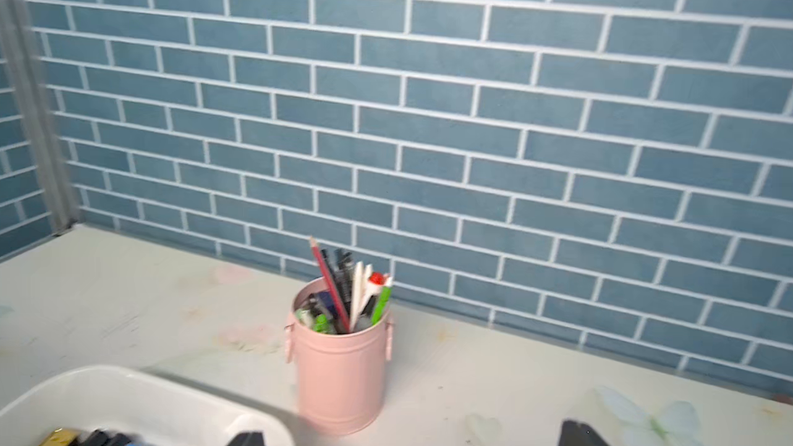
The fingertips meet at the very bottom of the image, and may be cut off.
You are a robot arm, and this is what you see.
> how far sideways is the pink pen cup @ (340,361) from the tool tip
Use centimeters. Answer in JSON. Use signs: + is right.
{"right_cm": -6}
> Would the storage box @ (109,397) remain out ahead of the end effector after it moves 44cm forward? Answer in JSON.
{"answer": false}
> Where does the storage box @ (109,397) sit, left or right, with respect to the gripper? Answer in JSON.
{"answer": "left"}
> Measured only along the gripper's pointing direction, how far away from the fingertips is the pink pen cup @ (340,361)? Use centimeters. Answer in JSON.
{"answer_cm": 23}
